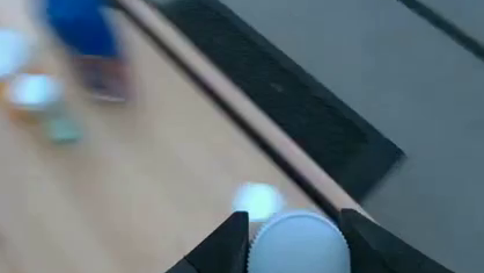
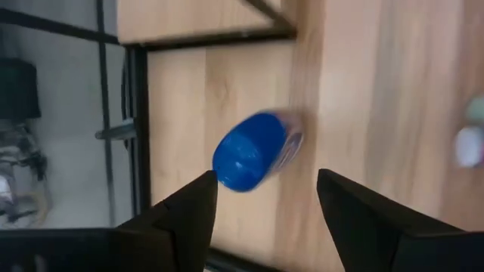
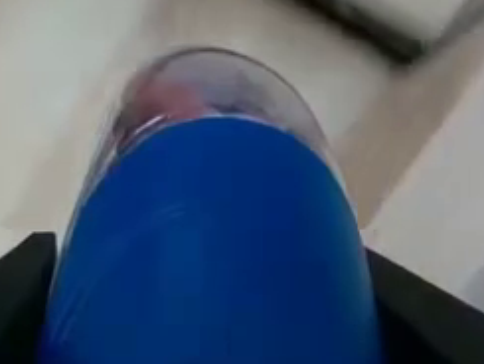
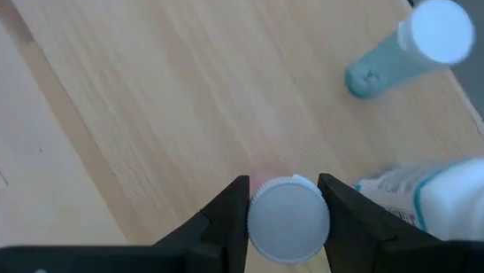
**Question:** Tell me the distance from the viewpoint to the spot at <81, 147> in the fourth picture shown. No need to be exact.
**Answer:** ~19 centimeters

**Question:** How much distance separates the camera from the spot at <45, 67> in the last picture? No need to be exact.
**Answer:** ~20 centimeters

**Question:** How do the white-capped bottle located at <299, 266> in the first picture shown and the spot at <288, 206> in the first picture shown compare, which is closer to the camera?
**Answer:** the white-capped bottle located at <299, 266> in the first picture shown

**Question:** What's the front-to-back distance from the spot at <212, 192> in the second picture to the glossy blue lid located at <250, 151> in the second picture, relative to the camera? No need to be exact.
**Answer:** ~7 centimeters

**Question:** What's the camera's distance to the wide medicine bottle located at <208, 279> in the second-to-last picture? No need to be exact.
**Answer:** ~7 centimeters

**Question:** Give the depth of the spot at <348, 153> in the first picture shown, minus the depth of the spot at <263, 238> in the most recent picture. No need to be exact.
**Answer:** 58 centimeters

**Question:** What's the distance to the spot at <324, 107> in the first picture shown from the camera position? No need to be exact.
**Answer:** ~71 centimeters

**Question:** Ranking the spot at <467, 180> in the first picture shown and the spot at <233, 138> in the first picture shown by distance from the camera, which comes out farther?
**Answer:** the spot at <467, 180> in the first picture shown

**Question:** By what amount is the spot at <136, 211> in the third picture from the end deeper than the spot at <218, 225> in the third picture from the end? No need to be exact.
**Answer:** ~5 centimeters

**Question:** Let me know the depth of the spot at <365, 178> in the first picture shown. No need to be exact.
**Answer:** ~64 centimeters

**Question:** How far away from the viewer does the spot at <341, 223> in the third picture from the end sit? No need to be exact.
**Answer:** ~8 centimeters

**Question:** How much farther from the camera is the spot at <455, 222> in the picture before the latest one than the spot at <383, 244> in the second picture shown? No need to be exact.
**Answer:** 22 centimeters

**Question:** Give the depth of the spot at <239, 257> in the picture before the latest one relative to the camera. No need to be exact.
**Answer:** ~7 centimeters

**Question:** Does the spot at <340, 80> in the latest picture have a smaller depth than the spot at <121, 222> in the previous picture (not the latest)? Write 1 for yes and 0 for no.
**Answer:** 0

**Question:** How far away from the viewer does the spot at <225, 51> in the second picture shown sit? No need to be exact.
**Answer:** ~27 centimeters

